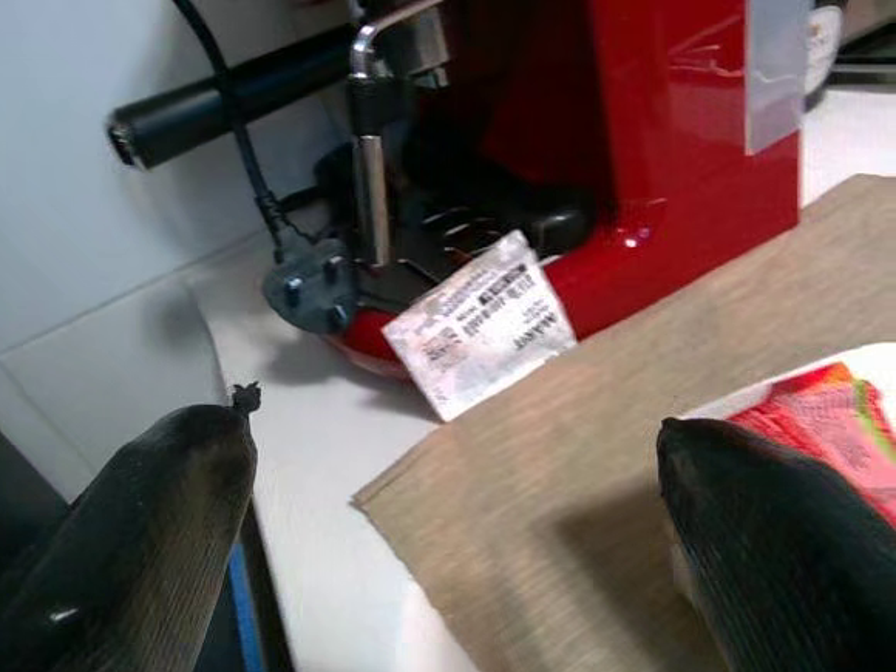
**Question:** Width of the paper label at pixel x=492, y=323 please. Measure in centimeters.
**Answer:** approximately 7.1 cm

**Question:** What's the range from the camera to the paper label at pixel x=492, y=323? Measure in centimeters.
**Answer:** approximately 26.4 cm

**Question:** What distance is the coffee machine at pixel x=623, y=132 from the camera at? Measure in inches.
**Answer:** approximately 10.3 in

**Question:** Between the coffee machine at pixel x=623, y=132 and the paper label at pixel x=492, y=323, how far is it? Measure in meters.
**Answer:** approximately 0.097 m

